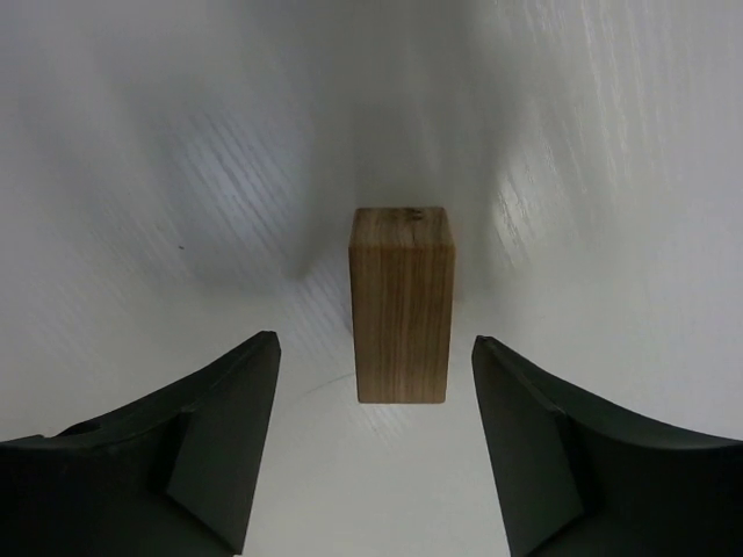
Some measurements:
Question: Sideways distance, fingertips to the dark brown wood block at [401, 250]? Answer in a sentence.
Answer: It's 0.8 centimetres to the right.

Question: Let me know the depth of the dark brown wood block. Answer in a sentence.
Answer: The depth is 12.3 centimetres.

